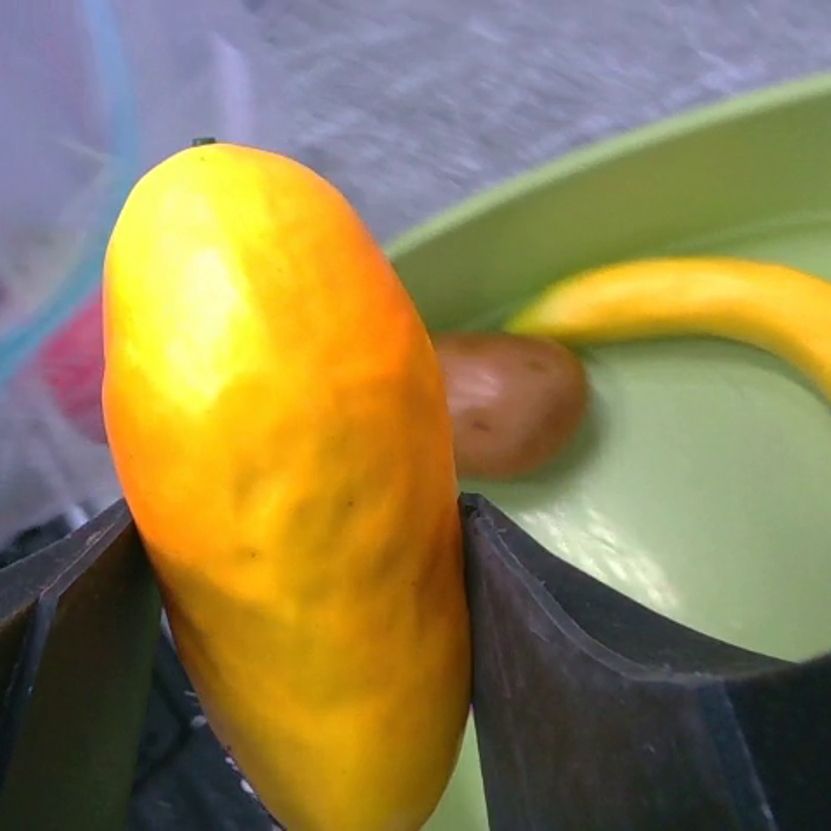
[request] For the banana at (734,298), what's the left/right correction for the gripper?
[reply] 16.2 cm right.
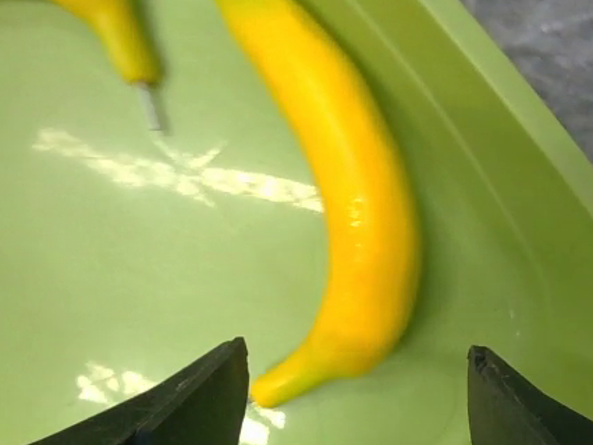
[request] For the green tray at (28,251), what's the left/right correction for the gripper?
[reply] 13.7 cm left.
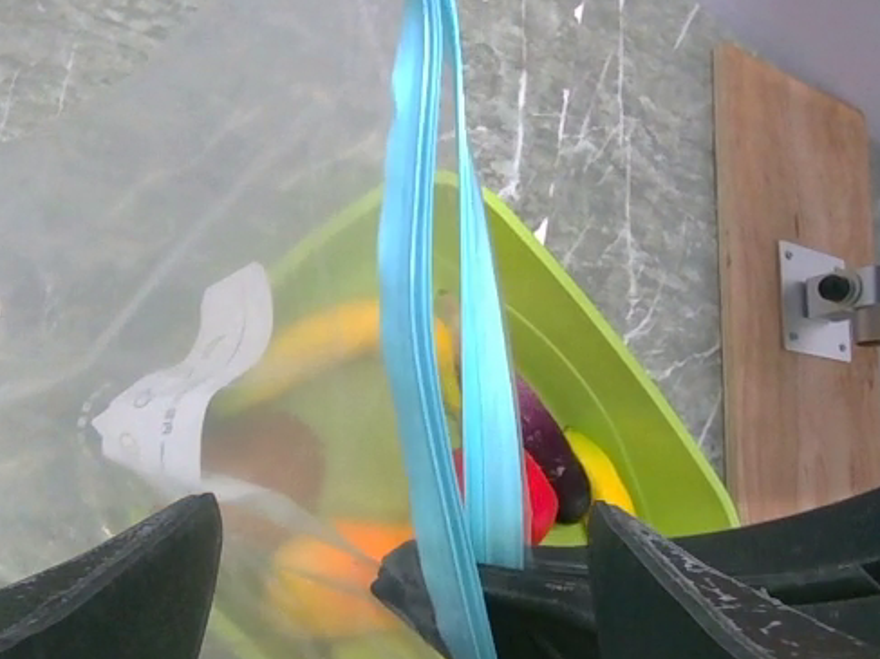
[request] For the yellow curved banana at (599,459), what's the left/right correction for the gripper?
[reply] 11.5 cm right.
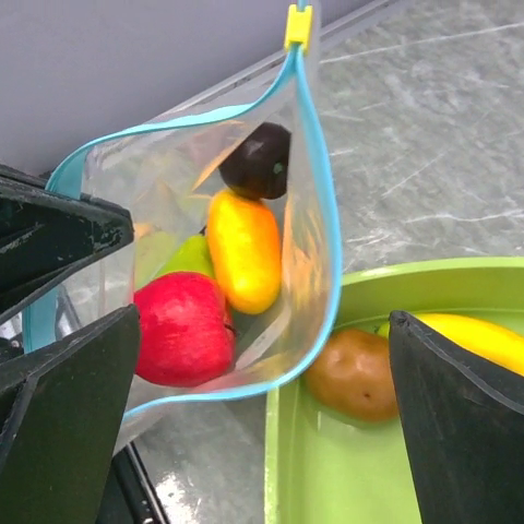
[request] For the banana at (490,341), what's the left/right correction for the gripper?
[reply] 16.6 cm right.
